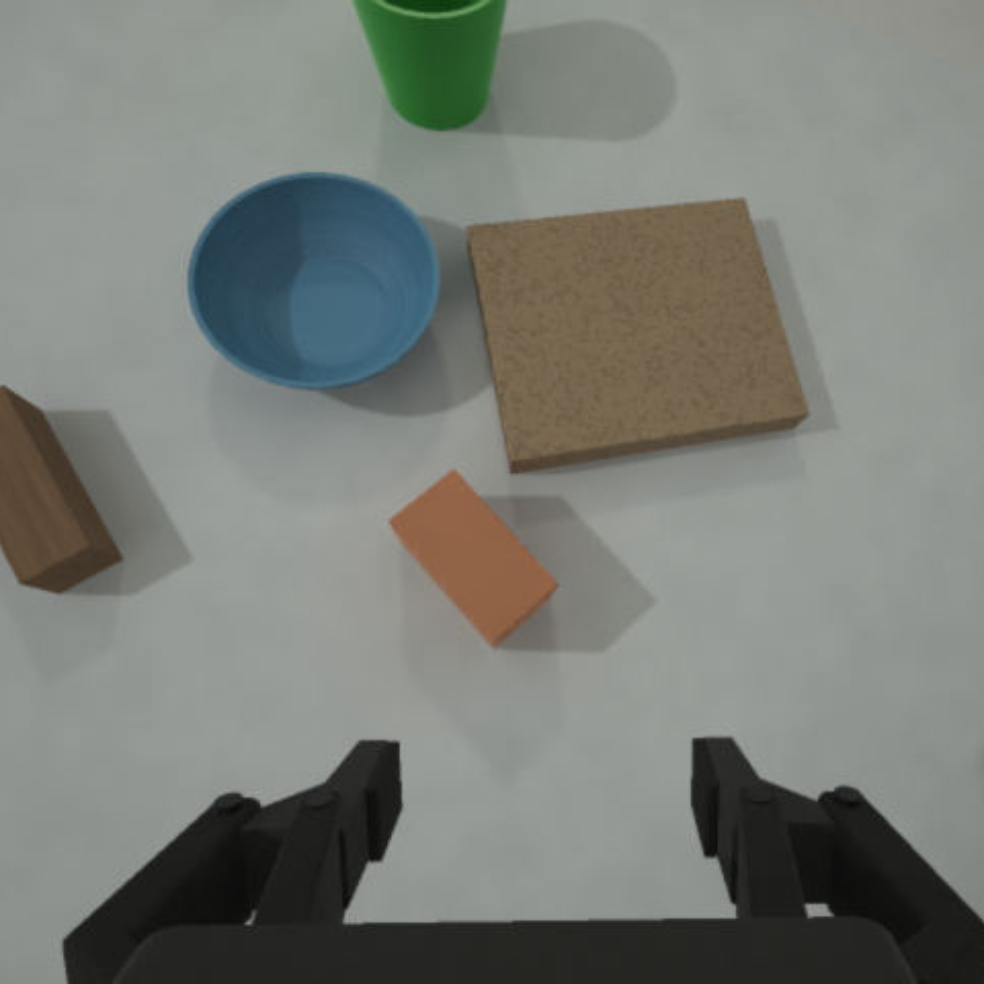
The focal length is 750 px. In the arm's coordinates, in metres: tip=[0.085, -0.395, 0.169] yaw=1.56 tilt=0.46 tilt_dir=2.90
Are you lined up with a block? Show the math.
Block: at (474, 558)
Going straight down, the gripper lands at: (512, 732)
Error right in the picture ≈ -0.020 m
Error up in the picture ≈ 0.078 m
Picture right, in the arm's axes = (cos(yaw), sin(yaw)) = (cos(1.56), sin(1.56)) = (0.011, 1.000)
Picture up, in the arm's axes = (-sin(yaw), cos(yaw)) = (-1.000, 0.011)
Move = error right · picture right + error up · picture up = -0.020 · (0.011, 1.000) + 0.078 · (-1.000, 0.011) = (-0.078, -0.019) m
Goal = tip + move = (0.085, -0.395) + (-0.078, -0.019) = (0.007, -0.414) m
Distance to move = √((-0.078)² + (-0.019)²) = 0.080 m
Lined up (within 0.02 m)? 0.080 ≥ 0.02, so no
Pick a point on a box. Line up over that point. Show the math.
Box: at (630, 333)
Going straight down, the gripper lands at: (512, 732)
Error right in the picture ≈ 0.060 m
Error up in the picture ≈ 0.209 m
Picture right, in the arm's axes = (cos(yaw), sin(yaw)) = (cos(1.56), sin(1.56)) = (0.011, 1.000)
Picture up, in the arm's axes = (-sin(yaw), cos(yaw)) = (-1.000, 0.011)
Move = error right · picture right + error up · picture up = 0.060 · (0.011, 1.000) + 0.209 · (-1.000, 0.011) = (-0.208, 0.062) m
Goal = tip + move = (0.085, -0.395) + (-0.208, 0.062) = (-0.123, -0.333) m
Distance to move = √((-0.208)² + 0.062²) = 0.217 m
Lined up to begin with (within 0.02 m)? 0.217 ≥ 0.02, so no
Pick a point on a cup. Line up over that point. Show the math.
Cup: at (435, 56)
Going straight down, the gripper lands at: (512, 732)
Error right in the picture ≈ -0.049 m
Error up in the picture ≈ 0.341 m
Picture right, in the arm's axes = (cos(yaw), sin(yaw)) = (cos(1.56), sin(1.56)) = (0.011, 1.000)
Picture up, in the arm's axes = (-sin(yaw), cos(yaw)) = (-1.000, 0.011)
Move = error right · picture right + error up · picture up = -0.049 · (0.011, 1.000) + 0.341 · (-1.000, 0.011) = (-0.342, -0.045) m
Goal = tip + move = (0.085, -0.395) + (-0.342, -0.045) = (-0.257, -0.440) m
Distance to move = √((-0.342)² + (-0.045)²) = 0.345 m
Lined up to begin with (within 0.02 m)? 0.345 ≥ 0.02, so no
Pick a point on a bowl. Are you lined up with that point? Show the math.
Bowl: at (314, 281)
Going straight down, the gripper lands at: (512, 732)
Error right in the picture ≈ -0.115 m
Error up in the picture ≈ 0.241 m
Picture right, in the arm's axes = (cos(yaw), sin(yaw)) = (cos(1.56), sin(1.56)) = (0.011, 1.000)
Picture up, in the arm's axes = (-sin(yaw), cos(yaw)) = (-1.000, 0.011)
Move = error right · picture right + error up · picture up = -0.115 · (0.011, 1.000) + 0.241 · (-1.000, 0.011) = (-0.242, -0.112) m
Goal = tip + move = (0.085, -0.395) + (-0.242, -0.112) = (-0.157, -0.507) m
Distance to move = √((-0.242)² + (-0.112)²) = 0.267 m
Lined up (within 0.02 m)? 0.267 ≥ 0.02, so no
